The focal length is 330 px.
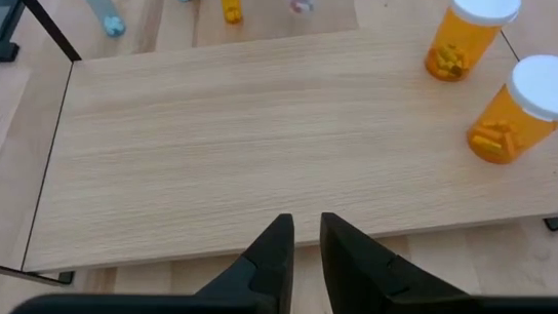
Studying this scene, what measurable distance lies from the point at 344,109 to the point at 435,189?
0.307 feet

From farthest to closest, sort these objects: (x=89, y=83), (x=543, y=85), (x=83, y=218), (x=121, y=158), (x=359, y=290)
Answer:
(x=89, y=83), (x=121, y=158), (x=83, y=218), (x=543, y=85), (x=359, y=290)

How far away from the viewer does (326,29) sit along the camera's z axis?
0.39m

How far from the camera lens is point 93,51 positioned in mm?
384

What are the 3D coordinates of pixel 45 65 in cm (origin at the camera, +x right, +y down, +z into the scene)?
(-26.8, -10.5, 37.7)

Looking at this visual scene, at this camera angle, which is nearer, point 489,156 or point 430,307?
point 430,307

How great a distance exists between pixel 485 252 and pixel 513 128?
103 mm

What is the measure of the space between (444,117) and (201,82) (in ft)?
0.68

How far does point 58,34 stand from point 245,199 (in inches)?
8.81

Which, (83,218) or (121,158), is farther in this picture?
(121,158)

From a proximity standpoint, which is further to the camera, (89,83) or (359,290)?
(89,83)

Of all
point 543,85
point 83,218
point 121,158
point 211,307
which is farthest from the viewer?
point 121,158

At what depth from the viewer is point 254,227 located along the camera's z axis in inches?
9.03

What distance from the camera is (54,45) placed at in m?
0.39

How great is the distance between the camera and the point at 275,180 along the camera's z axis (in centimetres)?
24.6

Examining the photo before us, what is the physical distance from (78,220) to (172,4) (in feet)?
0.99

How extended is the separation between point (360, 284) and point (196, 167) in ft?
0.66

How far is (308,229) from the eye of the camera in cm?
22.7

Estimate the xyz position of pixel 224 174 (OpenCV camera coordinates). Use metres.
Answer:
(-0.042, 0.014, 0.250)

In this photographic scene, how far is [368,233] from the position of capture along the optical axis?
8.87 inches

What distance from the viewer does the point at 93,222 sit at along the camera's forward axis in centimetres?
23.4

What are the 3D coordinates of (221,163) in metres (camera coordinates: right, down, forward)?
(-0.045, 0.005, 0.255)

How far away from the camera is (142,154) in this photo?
26.0 centimetres
